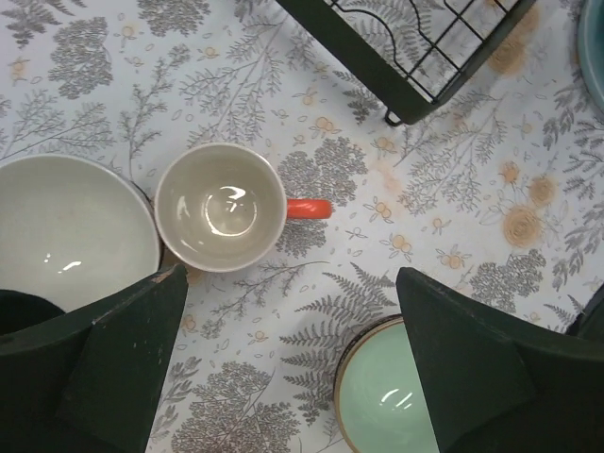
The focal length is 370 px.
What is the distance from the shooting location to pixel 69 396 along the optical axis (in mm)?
73

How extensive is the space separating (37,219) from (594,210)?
1.582ft

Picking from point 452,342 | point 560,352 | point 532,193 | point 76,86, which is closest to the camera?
point 560,352

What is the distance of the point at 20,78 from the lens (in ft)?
1.062

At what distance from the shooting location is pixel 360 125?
34.5 centimetres

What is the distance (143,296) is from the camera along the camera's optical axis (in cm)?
10.8

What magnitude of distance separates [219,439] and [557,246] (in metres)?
0.371

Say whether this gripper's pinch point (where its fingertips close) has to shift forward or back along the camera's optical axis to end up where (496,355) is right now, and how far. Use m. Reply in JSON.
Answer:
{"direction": "back", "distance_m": 0.073}

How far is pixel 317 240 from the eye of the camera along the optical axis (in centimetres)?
34.2

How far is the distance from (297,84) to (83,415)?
0.319 meters

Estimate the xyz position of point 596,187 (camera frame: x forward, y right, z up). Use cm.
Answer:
(36.2, 29.9, 4.2)

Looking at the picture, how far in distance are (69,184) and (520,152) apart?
15.36 inches

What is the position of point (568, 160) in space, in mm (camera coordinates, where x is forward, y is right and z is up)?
(359, 269, 68)

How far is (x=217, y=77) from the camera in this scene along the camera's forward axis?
0.336 metres

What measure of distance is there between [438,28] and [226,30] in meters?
0.200

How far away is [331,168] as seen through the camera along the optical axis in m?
0.343

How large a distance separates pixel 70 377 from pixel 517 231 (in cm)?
38.6

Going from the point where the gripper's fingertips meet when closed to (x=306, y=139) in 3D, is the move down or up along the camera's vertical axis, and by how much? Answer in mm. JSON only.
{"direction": "up", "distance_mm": 102}

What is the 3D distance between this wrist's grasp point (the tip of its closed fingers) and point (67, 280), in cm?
18.6

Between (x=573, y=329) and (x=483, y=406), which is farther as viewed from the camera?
(x=573, y=329)

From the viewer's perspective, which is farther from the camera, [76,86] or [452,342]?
[76,86]

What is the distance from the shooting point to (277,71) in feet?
1.114

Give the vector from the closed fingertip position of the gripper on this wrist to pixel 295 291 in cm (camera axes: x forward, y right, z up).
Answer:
(19.2, 0.3, -3.8)

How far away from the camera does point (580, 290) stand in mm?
361

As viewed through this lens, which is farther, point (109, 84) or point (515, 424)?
point (109, 84)

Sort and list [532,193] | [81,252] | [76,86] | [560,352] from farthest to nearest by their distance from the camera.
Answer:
[532,193]
[76,86]
[81,252]
[560,352]

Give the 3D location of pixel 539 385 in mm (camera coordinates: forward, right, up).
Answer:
(63, 42, -27)
